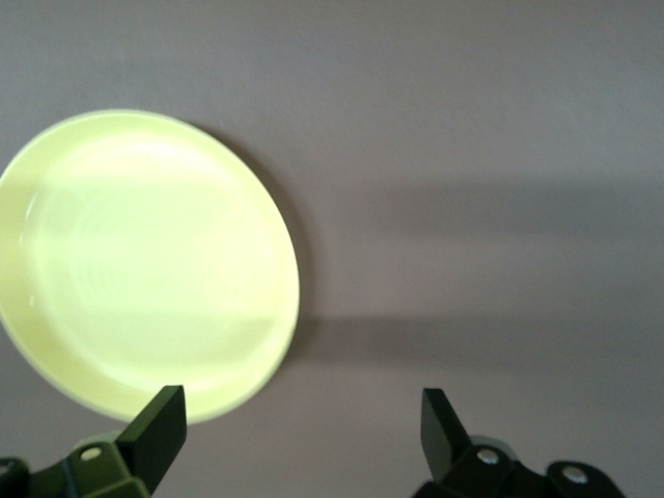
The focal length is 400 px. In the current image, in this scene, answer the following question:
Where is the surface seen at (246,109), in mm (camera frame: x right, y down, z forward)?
(-48, -77, 219)

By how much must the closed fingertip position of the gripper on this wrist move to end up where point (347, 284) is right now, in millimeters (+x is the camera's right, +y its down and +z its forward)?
(18, -40, 73)

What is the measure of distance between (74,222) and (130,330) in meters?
0.073

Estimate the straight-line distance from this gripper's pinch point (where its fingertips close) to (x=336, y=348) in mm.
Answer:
83

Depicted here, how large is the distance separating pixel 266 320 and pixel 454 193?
0.430ft

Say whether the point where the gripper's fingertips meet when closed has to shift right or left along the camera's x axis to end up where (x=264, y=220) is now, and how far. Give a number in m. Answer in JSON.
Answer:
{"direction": "left", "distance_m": 0.029}

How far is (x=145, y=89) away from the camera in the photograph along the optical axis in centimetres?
22.0

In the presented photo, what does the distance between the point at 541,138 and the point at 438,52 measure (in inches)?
2.78

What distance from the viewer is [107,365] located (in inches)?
10.14

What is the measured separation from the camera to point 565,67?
20.2 centimetres

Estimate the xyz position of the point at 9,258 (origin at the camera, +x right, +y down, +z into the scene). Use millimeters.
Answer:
(-193, 5, 236)

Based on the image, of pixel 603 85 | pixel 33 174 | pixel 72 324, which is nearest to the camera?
pixel 603 85

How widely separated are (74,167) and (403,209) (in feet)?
0.618

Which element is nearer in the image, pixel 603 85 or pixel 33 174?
pixel 603 85

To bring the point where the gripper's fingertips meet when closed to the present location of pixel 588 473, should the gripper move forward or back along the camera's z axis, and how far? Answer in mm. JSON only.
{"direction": "back", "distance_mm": 69}

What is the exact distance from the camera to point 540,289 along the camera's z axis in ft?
0.749

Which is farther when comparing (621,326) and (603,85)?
(621,326)

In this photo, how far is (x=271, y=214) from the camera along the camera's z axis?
0.219 meters

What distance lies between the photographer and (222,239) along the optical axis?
232 mm

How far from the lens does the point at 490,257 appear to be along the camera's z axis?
0.227 m

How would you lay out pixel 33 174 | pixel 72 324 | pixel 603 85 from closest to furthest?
pixel 603 85, pixel 33 174, pixel 72 324

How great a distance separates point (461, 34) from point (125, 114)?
0.586 feet

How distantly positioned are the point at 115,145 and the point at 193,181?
0.047 metres

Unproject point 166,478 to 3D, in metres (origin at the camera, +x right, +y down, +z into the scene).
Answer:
(-0.118, 0.160, 0.278)

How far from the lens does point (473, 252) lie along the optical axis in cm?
22.7

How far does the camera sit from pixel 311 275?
0.777ft

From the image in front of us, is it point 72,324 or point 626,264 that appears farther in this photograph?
point 72,324
